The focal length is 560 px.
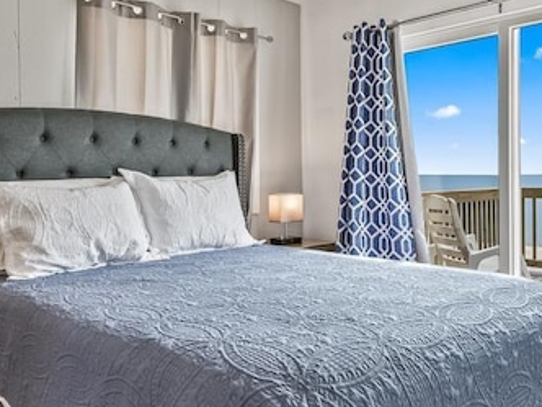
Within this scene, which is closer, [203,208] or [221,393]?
[221,393]

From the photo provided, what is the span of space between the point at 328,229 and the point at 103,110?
2.04 metres

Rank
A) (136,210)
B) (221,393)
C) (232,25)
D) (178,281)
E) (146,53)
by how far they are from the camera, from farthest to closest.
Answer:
(232,25), (146,53), (136,210), (178,281), (221,393)

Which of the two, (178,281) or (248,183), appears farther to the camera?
(248,183)

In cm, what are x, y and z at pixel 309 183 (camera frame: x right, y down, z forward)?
(30, -16, 459)

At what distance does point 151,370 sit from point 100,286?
82cm

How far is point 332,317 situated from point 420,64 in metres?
2.99

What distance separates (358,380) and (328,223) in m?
3.28

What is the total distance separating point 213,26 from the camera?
3.80 m

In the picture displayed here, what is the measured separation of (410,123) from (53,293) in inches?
109

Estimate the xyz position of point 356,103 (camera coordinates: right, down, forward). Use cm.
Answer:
(61, -72, 406)

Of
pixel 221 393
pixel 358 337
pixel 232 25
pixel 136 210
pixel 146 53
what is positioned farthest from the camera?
pixel 232 25

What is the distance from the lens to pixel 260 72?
14.1 feet

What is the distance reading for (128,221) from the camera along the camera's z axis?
270cm

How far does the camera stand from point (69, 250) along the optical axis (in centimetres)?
243

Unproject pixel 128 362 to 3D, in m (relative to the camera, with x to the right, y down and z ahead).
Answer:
(-0.35, 0.39, 1.38)

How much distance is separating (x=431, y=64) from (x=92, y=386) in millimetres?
3406

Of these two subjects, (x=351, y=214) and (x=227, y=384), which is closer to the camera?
(x=227, y=384)

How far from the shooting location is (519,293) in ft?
6.35

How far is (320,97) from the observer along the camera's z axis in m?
4.47

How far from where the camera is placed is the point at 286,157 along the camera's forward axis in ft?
14.8

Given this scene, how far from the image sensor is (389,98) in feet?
12.9

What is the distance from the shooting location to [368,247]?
4.03 m
